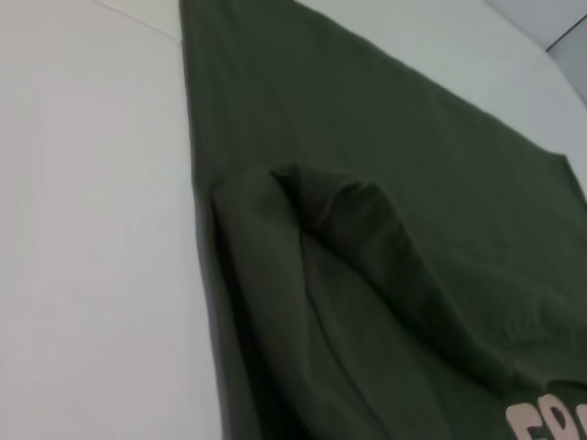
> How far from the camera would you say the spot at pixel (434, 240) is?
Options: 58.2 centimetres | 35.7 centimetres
35.7 centimetres
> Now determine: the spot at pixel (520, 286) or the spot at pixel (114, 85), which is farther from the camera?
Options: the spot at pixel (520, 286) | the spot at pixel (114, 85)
the spot at pixel (520, 286)
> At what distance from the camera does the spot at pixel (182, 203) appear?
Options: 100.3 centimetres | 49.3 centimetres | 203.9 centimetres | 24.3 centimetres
24.3 centimetres
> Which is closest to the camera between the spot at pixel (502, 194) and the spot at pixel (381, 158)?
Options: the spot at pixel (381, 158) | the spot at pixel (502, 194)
the spot at pixel (381, 158)
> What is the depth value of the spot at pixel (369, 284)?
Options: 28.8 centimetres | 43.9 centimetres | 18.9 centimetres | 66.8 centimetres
28.8 centimetres
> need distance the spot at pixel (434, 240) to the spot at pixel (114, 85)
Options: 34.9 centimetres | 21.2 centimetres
21.2 centimetres
